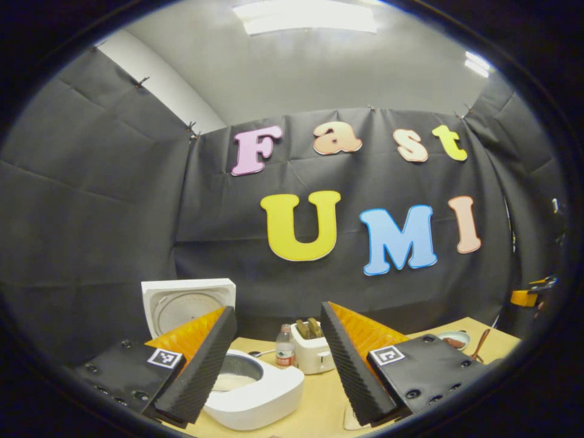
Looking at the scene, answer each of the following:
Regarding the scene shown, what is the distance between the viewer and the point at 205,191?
976 millimetres

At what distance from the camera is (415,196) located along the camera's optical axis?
2.592ft

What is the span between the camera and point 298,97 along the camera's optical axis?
1995 millimetres

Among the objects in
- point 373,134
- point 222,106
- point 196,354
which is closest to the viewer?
point 196,354

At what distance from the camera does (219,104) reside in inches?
82.41

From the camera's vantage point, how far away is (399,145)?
865 millimetres

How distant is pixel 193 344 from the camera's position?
0.078 m

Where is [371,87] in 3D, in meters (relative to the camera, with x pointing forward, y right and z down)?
(1.647, 0.985, -1.761)

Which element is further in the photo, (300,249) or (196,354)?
(300,249)

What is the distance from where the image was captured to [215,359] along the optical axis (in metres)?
0.080

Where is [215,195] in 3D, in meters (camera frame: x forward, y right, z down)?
(0.954, -0.398, -0.141)

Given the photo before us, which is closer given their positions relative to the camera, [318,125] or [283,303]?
[283,303]

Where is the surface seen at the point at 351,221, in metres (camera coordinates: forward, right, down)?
(0.817, 0.259, 0.010)

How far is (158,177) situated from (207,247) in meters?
0.516

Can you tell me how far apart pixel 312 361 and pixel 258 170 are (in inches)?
37.76

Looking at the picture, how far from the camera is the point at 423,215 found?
0.760 metres

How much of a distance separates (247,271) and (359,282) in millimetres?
490

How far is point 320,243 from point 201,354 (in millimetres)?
750

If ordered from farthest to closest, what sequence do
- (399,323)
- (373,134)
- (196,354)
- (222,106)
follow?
(222,106)
(373,134)
(399,323)
(196,354)

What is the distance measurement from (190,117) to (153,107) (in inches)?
49.12

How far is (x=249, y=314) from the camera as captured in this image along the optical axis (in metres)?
0.763

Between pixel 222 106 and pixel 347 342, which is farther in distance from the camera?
pixel 222 106

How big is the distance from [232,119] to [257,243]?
2.554 meters
